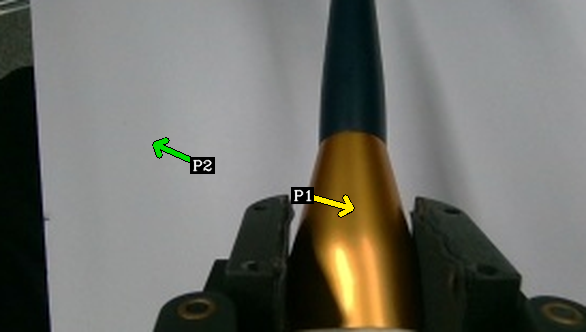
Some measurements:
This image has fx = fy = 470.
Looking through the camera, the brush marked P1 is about 8.8cm away.
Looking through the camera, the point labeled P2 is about 22.1cm away.
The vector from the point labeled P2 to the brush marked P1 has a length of 15.4cm.
